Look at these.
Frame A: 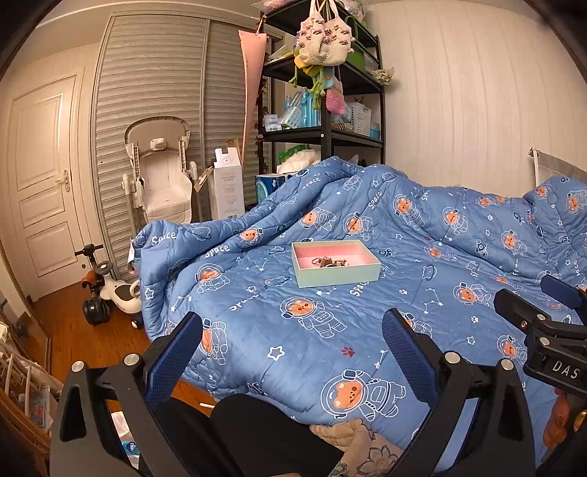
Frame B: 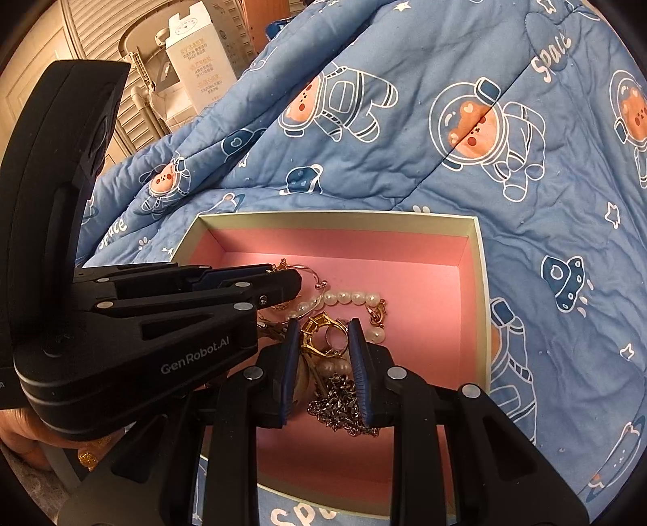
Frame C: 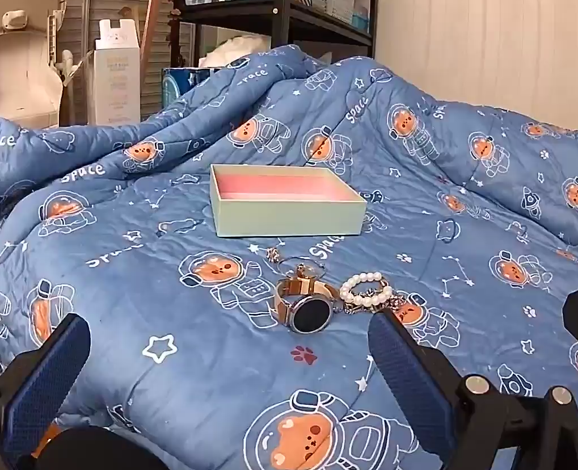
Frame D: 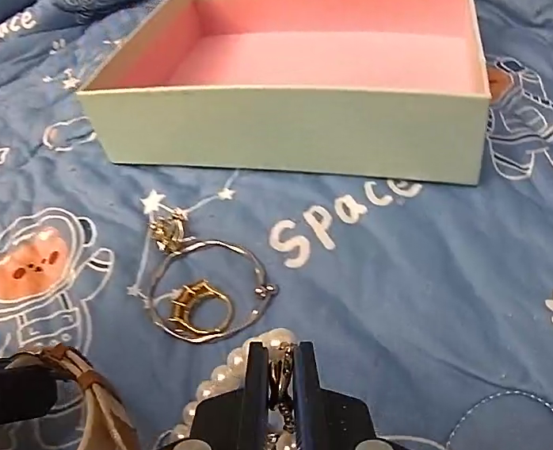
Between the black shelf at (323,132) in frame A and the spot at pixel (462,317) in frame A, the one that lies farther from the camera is the black shelf at (323,132) in frame A.
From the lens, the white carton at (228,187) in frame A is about 85.6 cm away.
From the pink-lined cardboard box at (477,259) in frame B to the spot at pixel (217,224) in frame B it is 17.8 cm.
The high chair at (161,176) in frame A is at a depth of 132.9 cm.
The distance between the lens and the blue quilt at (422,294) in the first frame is 45.8 cm.
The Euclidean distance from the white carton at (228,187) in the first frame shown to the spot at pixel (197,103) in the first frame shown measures 114.3 cm.
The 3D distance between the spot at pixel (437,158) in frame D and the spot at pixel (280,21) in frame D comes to 18.2 cm.
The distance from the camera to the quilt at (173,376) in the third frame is 22.6 cm.
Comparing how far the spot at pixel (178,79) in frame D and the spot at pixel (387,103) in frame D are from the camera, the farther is the spot at pixel (178,79) in frame D.
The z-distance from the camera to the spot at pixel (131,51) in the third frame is 68.3 cm.
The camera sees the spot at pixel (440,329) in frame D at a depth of 17.1 cm.
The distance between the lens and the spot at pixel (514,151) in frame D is 22.1 cm.
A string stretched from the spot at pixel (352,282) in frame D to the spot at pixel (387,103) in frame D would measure 7.3 cm.
